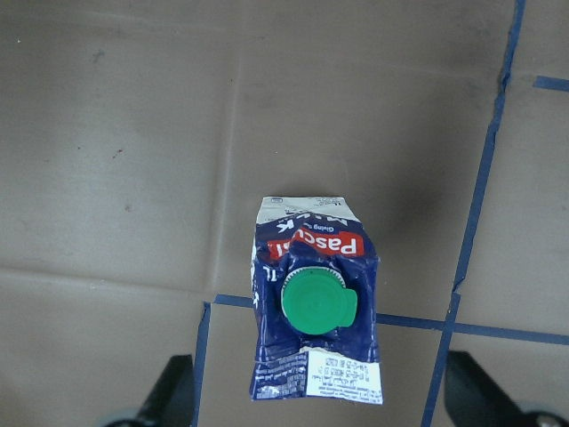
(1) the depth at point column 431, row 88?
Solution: Around 36.1 cm.
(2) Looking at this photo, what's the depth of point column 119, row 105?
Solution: 36.1 cm, roughly.
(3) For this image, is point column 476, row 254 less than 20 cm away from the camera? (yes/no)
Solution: no
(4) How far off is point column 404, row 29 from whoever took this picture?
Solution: That's 35.2 cm.
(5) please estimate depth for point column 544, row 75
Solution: The camera is 36.0 cm from point column 544, row 75.
